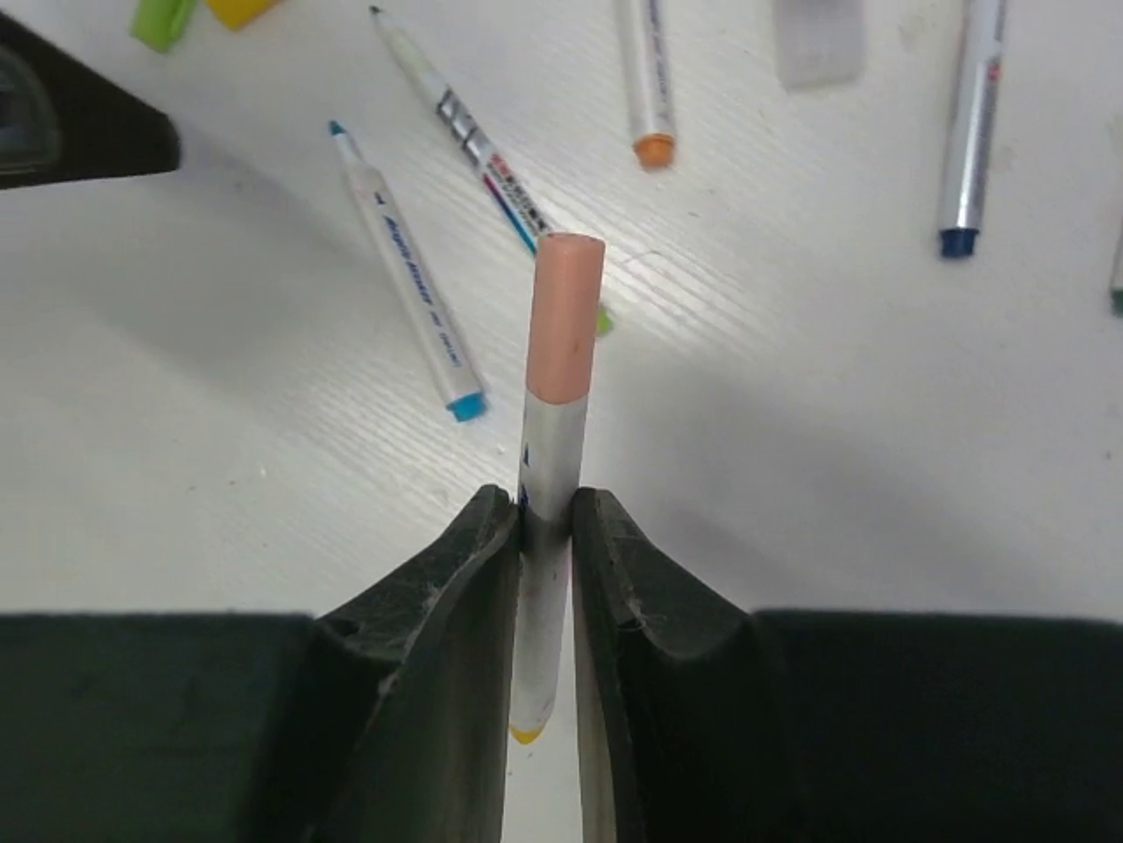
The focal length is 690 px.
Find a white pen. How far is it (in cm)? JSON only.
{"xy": [546, 461], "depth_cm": 13.4}
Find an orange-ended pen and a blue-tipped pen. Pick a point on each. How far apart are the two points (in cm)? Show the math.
Orange-ended pen: pixel (646, 79), depth ≈ 20.8 cm
Blue-tipped pen: pixel (407, 274), depth ≈ 22.8 cm
Gap across the image ≈ 9.4 cm
Depth gap = 22.8 − 20.8 = 2.0 cm
Straight-line distance = √(gap across the image² + depth gap²) = √(9.4² + 2.0²) = 9.6 cm
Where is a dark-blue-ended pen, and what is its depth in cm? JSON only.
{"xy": [971, 125], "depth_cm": 19.7}
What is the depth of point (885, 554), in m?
0.22
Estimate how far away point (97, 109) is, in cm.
17.3
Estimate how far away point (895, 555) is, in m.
0.22
